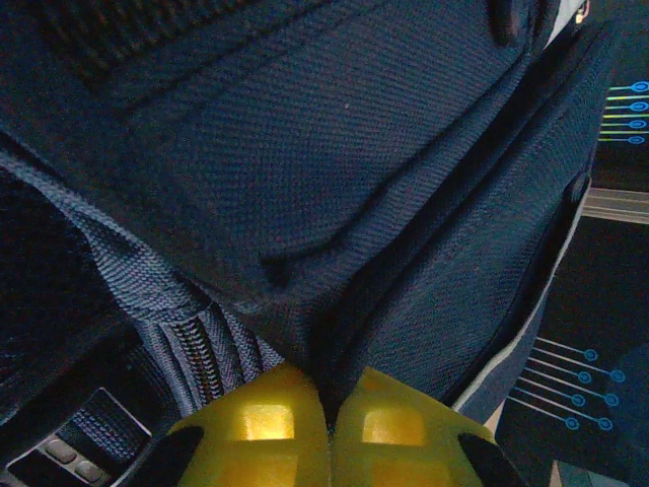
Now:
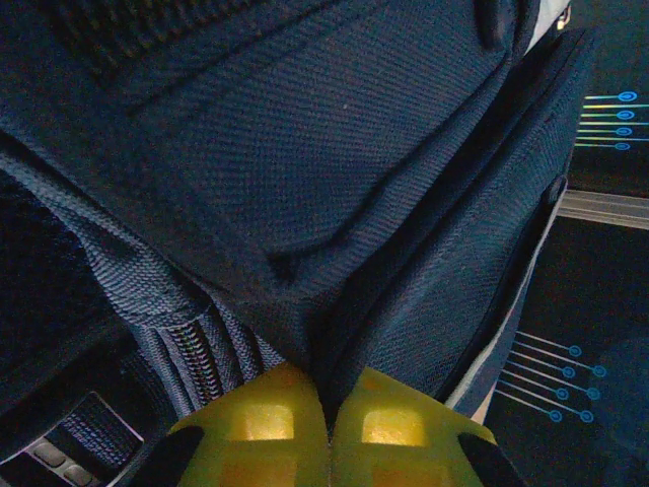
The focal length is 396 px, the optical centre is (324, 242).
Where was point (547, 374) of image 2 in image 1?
[562, 380]
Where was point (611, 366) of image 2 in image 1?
[630, 371]
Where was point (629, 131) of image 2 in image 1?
[643, 123]
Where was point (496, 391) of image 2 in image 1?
[510, 398]
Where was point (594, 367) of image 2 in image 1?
[612, 372]
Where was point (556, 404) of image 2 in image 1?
[572, 411]
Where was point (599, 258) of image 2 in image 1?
[615, 257]
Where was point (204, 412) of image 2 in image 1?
on the gripper
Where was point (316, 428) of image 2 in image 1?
on the gripper
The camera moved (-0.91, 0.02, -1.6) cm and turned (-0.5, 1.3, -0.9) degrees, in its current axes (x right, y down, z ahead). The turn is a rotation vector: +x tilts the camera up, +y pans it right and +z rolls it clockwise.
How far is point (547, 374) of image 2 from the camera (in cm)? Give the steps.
Match in image 1: (562, 380)
Lens distortion: small
Corrected for the turn = (562, 380) rotated by (0.5, -1.3, 0.9) degrees = (547, 378)
Shift in y = 378 − 374 = 4 px, too small to triangulate
Estimated depth ≈ 66.4 cm
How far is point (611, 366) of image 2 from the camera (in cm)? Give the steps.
Match in image 1: (630, 371)
Lens distortion: small
Corrected for the turn = (630, 371) rotated by (0.5, -1.3, 0.9) degrees = (613, 370)
Shift in y = 370 − 366 = 4 px, too small to triangulate
Estimated depth ≈ 62.1 cm
